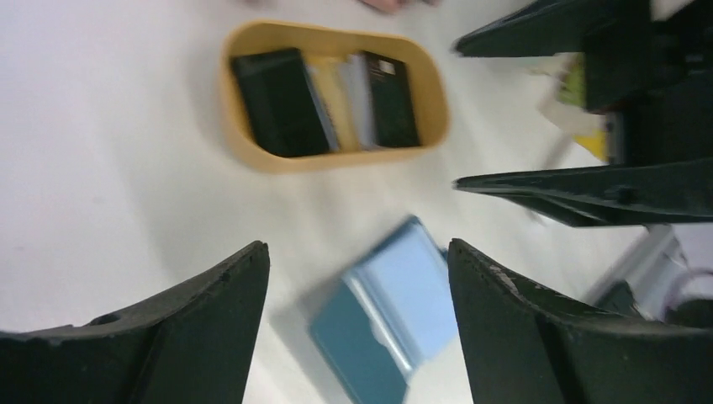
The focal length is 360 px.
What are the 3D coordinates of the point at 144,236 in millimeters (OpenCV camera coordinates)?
(-136, 20, 225)

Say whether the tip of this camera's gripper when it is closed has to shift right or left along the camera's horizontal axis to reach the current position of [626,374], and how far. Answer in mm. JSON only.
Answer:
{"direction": "right", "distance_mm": 40}

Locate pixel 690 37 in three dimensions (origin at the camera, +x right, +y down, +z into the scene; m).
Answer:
(0.148, -0.075, 0.162)

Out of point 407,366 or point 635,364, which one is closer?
point 635,364

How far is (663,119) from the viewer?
6.38 inches

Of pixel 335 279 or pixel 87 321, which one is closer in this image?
pixel 87 321

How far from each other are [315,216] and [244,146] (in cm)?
8.0

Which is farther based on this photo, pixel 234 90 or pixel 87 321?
pixel 234 90

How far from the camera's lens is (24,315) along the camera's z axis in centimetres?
19.1

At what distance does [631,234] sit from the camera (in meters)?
0.522

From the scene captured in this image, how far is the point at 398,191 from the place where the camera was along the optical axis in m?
0.329

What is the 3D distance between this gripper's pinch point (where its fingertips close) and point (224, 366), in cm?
6.7

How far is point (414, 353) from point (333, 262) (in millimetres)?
99

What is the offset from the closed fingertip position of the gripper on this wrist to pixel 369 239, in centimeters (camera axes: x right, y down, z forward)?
(0.8, 1.2, 15.5)

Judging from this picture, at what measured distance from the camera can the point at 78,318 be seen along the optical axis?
202 mm

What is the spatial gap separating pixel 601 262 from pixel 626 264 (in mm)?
61

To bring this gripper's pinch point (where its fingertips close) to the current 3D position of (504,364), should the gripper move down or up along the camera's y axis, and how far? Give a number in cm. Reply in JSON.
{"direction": "down", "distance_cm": 2.1}

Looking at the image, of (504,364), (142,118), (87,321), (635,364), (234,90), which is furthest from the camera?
(234,90)

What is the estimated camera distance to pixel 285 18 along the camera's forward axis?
0.305 m

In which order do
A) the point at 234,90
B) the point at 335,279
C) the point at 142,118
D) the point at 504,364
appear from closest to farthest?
the point at 504,364 → the point at 142,118 → the point at 234,90 → the point at 335,279

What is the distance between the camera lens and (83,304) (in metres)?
0.204

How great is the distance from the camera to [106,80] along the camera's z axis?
23.0cm

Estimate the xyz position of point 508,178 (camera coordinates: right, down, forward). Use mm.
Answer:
(73, -13, 180)

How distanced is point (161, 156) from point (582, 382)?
0.832 feet

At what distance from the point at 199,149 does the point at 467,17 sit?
13.66 inches

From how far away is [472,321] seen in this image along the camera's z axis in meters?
0.115

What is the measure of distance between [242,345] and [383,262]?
191mm
